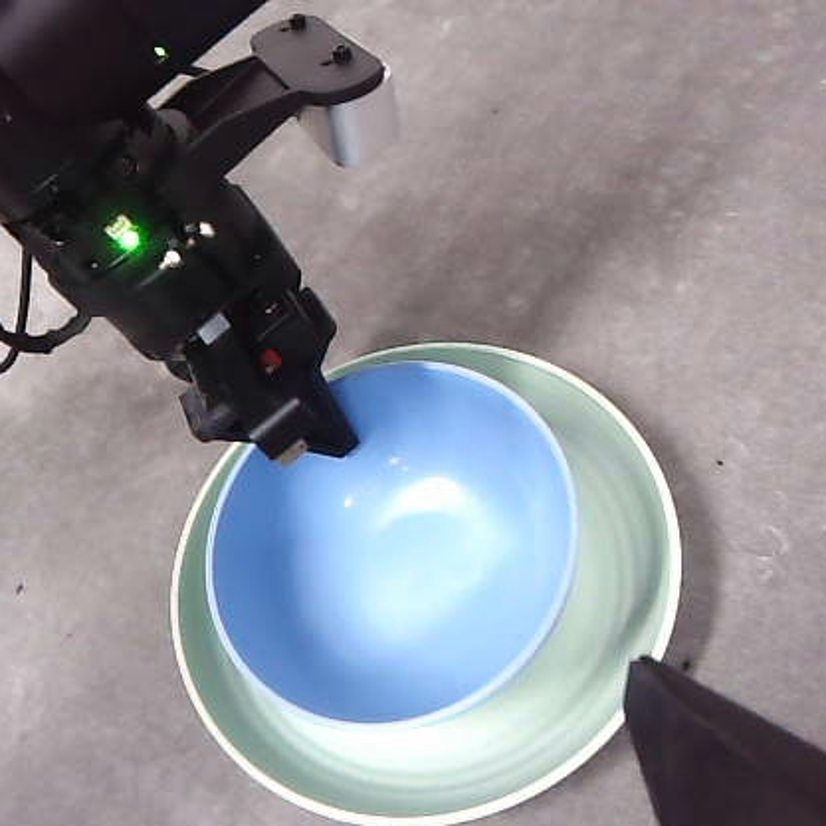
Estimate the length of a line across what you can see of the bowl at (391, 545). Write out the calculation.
Real span ≈ 13.8 cm
Edge pixels: (392, 363), (392, 722)
Span in pixels = 722 − 363 = 359 px
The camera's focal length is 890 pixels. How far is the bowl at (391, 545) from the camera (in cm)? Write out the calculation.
Distance = focal length × real span ÷ span in pixels = 890 × 13.8 ÷ 359 = 34.2 cm
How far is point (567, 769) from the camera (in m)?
0.29
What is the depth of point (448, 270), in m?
0.45
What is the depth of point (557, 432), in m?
0.38
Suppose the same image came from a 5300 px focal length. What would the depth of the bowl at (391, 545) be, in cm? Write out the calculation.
Distance = focal length × real span ÷ span in pixels = 5300 × 13.8 ÷ 359 = 203.7 cm
